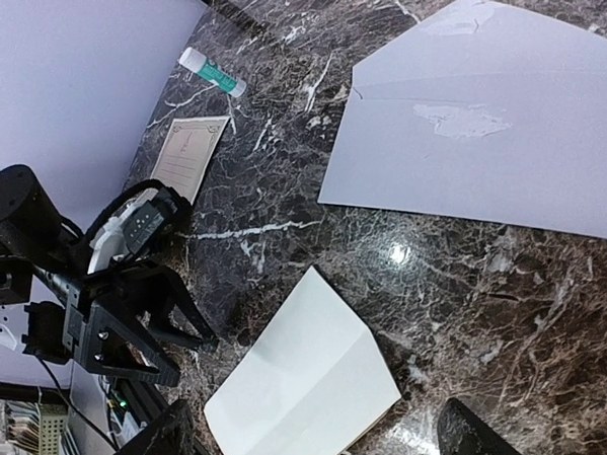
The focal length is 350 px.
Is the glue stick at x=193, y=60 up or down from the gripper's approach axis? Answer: Shift up.
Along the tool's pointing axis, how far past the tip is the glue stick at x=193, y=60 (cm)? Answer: 33.3 cm.
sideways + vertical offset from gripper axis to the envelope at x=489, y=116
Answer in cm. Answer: The gripper should go 11.3 cm to the right and 7.8 cm up.
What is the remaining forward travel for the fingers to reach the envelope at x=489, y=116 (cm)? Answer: 15.2 cm more.
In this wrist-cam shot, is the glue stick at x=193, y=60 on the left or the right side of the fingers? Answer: Hmm, left.
